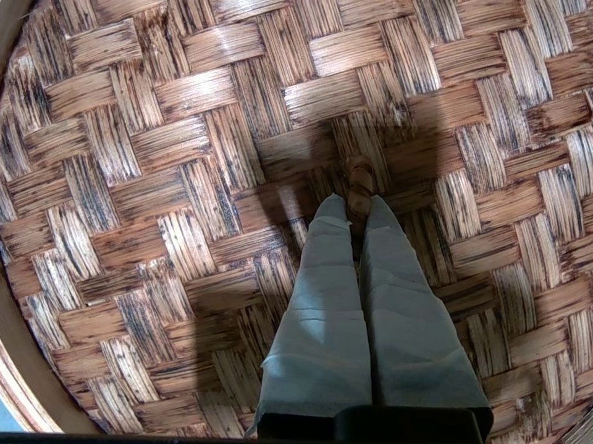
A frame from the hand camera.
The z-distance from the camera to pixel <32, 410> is 14.2 cm.
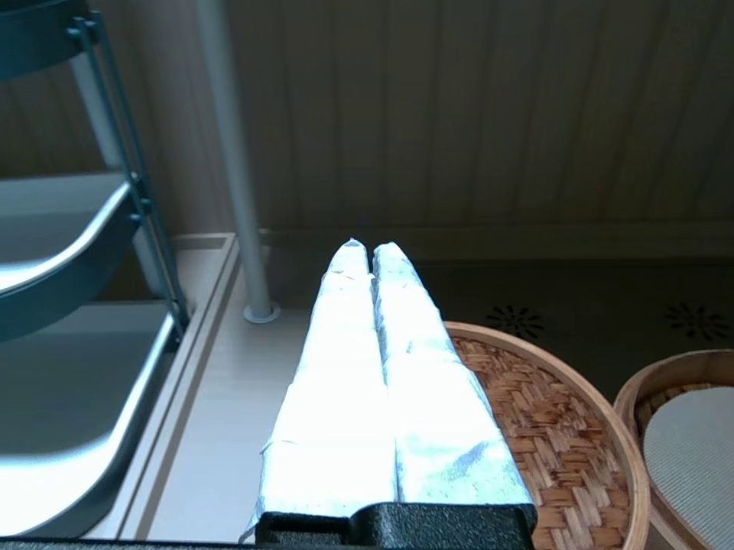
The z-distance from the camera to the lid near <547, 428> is 38.6 cm.
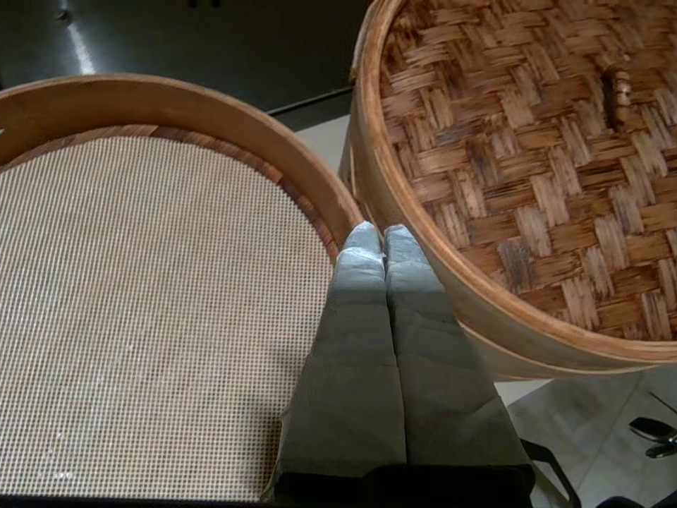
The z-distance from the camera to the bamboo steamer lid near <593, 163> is 23.5 cm.
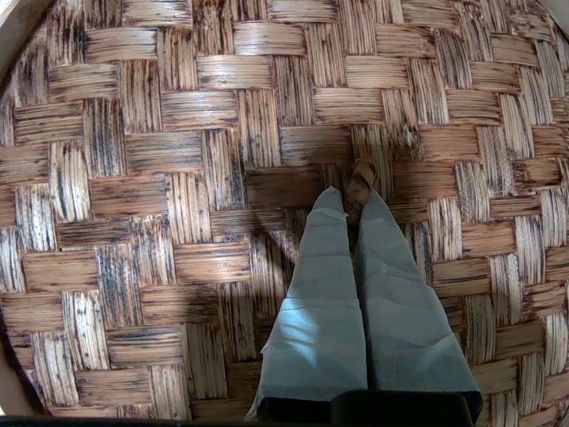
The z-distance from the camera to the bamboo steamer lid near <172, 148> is 13.5 cm.
